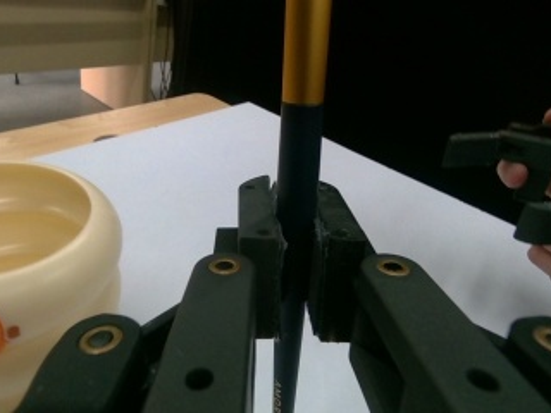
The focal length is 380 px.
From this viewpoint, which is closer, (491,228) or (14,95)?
(491,228)

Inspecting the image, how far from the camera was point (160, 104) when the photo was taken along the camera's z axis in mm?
575

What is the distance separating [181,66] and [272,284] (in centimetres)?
155.2

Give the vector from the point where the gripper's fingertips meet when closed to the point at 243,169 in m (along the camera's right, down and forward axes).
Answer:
(-0.039, -0.045, 0.317)

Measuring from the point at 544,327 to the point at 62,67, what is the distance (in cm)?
179.2

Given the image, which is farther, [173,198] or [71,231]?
[173,198]

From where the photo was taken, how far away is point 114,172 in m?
0.36

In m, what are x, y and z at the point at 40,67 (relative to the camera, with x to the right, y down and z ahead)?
(-0.934, -0.551, 1.408)

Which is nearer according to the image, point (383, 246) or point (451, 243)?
point (383, 246)

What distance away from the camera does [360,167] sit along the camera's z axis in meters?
0.50

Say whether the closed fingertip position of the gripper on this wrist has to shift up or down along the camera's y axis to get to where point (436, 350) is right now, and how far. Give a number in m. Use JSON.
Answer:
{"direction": "down", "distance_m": 0.019}

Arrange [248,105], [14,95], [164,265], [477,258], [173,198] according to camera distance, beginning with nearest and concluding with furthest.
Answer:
[164,265] < [173,198] < [477,258] < [248,105] < [14,95]

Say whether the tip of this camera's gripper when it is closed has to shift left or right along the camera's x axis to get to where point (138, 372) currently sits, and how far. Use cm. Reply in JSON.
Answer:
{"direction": "left", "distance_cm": 2.3}

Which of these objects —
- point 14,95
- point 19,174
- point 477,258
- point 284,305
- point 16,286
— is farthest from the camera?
point 14,95

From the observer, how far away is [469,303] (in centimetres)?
33.4

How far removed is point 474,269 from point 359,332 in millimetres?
345

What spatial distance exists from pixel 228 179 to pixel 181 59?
1.24 m

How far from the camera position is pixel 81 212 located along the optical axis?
0.18 metres

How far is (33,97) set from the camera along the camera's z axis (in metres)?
1.91

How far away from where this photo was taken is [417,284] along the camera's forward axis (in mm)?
71

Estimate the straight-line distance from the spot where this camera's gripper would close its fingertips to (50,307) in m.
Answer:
0.10

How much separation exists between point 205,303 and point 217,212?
0.29 metres

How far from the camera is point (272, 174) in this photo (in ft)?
1.42

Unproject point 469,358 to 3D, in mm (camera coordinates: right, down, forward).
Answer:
(27, 21, 54)

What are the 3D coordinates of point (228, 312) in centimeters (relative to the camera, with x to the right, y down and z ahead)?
(-0.8, 1.7, 6.1)

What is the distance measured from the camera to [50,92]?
199.9 cm

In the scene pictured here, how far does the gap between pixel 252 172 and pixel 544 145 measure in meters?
0.26
